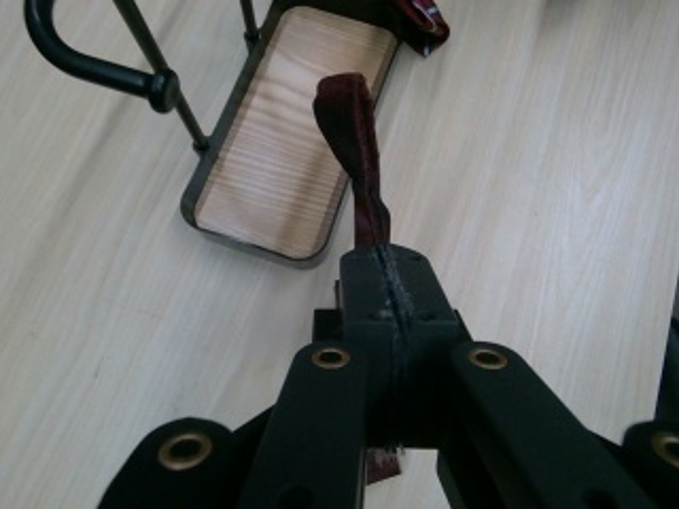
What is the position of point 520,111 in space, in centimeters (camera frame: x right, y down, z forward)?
(13.5, -10.6, 34.0)

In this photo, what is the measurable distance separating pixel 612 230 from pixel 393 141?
0.164 m

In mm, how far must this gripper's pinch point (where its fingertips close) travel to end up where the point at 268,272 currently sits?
207

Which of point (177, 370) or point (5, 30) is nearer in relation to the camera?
point (177, 370)

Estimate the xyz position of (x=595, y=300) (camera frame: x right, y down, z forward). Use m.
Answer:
(0.171, 0.030, 0.305)

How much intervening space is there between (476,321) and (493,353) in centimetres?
23.7

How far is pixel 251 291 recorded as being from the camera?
310 mm

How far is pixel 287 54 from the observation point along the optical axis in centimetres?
34.4

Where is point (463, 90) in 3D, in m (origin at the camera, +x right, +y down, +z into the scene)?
(0.094, -0.124, 0.346)

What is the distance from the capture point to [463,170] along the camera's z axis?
0.329m

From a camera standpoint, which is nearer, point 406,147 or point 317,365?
point 317,365

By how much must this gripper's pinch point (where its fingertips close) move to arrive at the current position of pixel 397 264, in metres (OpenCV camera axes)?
(0.005, -0.005, 0.006)

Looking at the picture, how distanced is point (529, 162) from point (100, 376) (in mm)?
327

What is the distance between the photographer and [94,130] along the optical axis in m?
0.342

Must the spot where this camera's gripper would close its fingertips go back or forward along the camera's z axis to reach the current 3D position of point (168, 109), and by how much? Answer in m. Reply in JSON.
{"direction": "forward", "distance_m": 0.027}

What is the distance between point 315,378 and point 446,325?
0.028 metres

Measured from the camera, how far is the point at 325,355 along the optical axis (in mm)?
77

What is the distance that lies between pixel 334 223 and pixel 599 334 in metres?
0.188

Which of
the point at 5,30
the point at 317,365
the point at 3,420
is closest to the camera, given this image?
the point at 317,365

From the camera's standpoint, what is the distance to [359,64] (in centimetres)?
34.2

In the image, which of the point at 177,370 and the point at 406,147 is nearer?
the point at 177,370

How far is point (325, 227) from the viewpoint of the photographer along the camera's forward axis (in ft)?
1.017

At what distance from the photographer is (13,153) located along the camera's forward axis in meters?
0.338

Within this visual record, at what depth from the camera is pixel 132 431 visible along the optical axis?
28.9 centimetres

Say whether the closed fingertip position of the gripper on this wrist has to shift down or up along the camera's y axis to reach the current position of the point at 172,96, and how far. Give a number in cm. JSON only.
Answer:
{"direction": "up", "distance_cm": 5.6}

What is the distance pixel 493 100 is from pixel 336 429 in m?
0.336

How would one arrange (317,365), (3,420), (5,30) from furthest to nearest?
(5,30) → (3,420) → (317,365)
